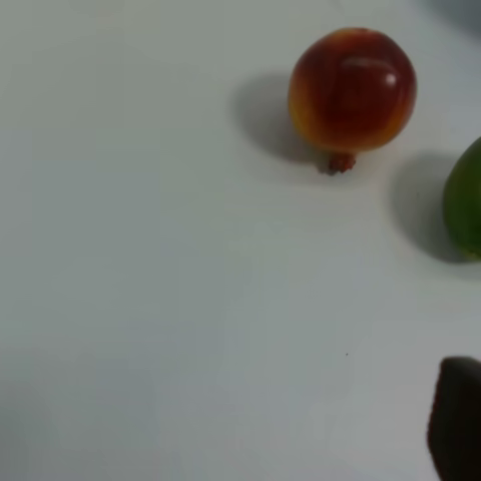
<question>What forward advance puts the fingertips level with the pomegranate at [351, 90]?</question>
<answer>27.5 centimetres</answer>
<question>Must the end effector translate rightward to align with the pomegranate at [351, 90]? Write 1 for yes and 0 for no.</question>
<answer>1</answer>
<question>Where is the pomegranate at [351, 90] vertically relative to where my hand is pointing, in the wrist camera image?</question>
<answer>Up 1.6 centimetres</answer>
